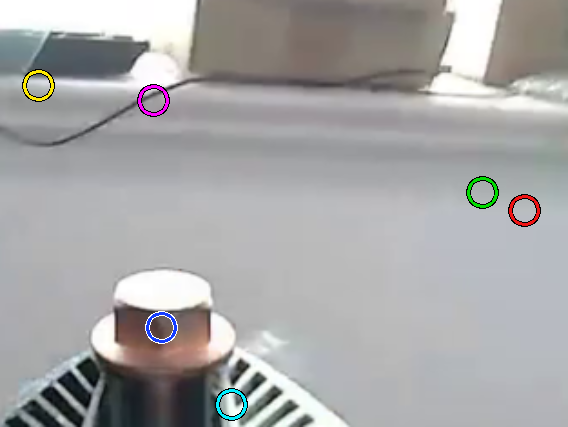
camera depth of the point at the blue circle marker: 11.0 cm
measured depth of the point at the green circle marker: 54.3 cm
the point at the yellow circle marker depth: 42.8 cm
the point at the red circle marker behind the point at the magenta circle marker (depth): 11.7 cm
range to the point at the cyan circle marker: 10.3 cm
